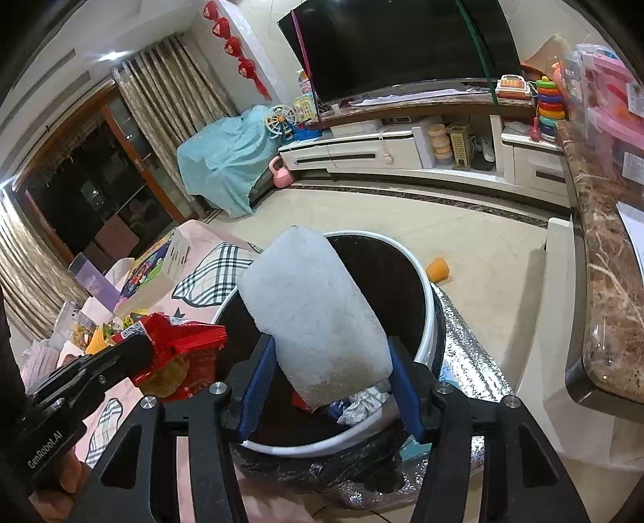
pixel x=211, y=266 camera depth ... 0.368 meters
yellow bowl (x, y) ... No yellow bowl visible
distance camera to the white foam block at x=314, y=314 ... 0.102 meters
